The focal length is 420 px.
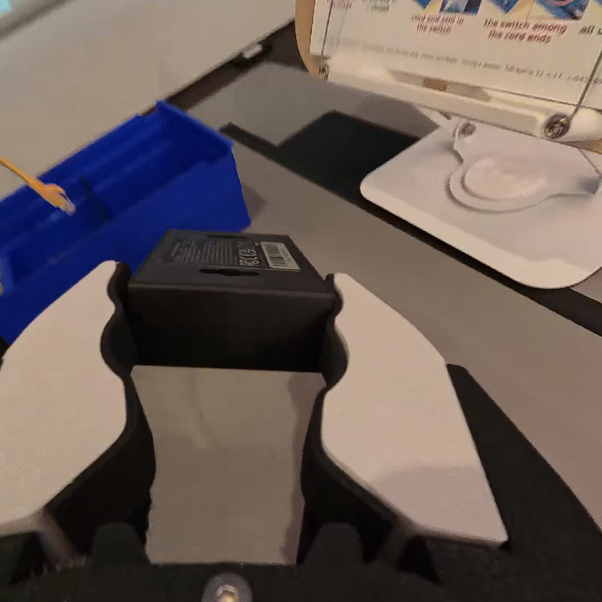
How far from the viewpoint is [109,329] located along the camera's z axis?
0.091 m

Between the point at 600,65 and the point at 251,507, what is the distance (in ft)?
1.022

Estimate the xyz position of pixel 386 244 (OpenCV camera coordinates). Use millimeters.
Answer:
(73, -52, 416)

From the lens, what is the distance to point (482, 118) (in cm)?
27.1

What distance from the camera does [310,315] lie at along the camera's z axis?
0.112m

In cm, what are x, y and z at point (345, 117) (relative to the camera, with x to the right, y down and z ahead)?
(5.0, -24.2, 58.5)

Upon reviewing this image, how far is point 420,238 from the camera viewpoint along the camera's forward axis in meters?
0.414

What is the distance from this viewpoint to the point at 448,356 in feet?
1.078

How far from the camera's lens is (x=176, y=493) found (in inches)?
11.73

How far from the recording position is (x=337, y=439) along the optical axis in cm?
7.5

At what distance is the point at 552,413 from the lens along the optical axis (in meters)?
0.289

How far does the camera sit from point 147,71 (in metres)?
2.645

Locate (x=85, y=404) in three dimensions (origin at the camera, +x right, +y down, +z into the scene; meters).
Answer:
(-0.040, 0.019, 0.072)
